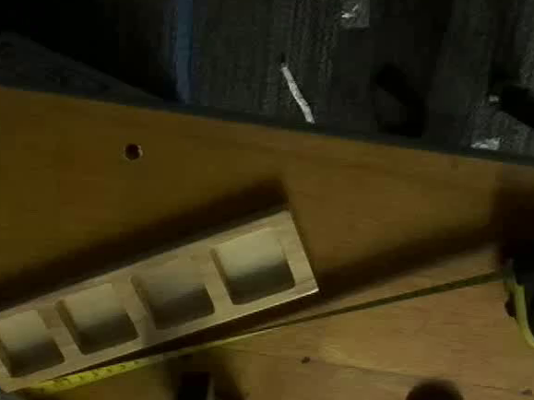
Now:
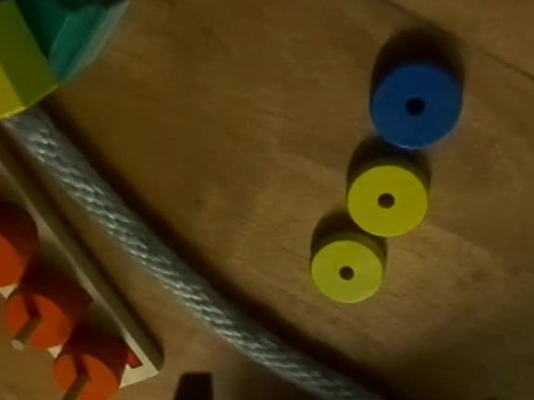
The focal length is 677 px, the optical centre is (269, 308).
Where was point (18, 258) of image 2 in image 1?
out of view
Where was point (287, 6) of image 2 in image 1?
[342, 392]
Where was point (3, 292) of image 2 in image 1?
out of view
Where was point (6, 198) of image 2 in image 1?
out of view
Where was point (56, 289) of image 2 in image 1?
out of view
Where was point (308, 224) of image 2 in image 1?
out of view
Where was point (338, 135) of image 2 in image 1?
out of view
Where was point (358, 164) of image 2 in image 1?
out of view
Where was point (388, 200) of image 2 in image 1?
out of view
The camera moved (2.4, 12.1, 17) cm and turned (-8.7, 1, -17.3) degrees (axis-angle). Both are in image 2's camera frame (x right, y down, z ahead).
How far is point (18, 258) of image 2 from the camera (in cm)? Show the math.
Same point in image 1: out of view, so can't triangulate
Depth: about 33.0 cm
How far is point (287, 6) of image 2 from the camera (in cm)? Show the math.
Same point in image 1: (342, 392)
Lens distortion: small
Corrected for the turn = (342, 392) rotated by (8.7, -1, 17.3) degrees = (317, 306)
Disparity in y = 306 - 6 = 300 px
Pixels from centre = 306 - 308 = -2 px
Depth = (focal length * move down - pixels from centre * move ahead) / disparity = (677 * 12.1 - (-2) * 17) / 300 = (8191.7 - (-34)) / 300 = 8225.7 / 300 = 27.4 cm
